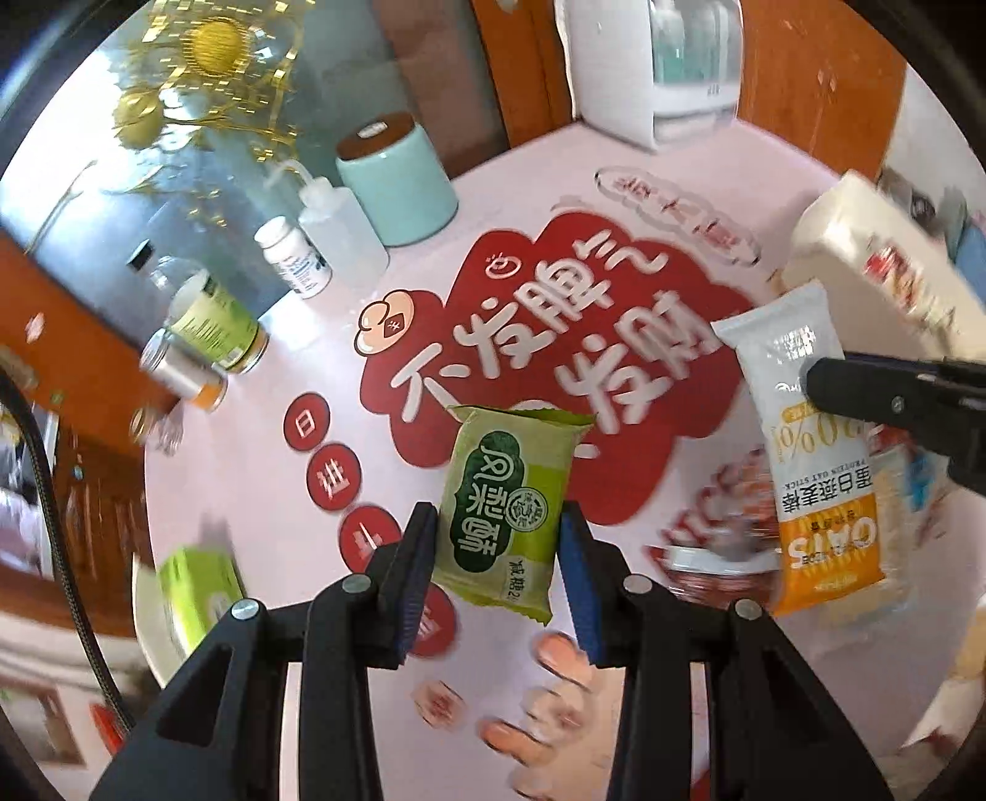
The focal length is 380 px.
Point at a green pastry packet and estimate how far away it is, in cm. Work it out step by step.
Pixel: (511, 460)
Endpoints: (481, 605), (522, 411)
Size in pixels = √((522 − 481)² + (605 − 411)²) = 198 px
Real size ≈ 6.2 cm
Distance from the camera = focal length × real size / size in pixels = 380 × 6.2 / 198 = 11.9 cm
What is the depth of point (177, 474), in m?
0.334
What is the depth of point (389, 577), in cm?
8.3
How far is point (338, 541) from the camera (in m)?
0.265
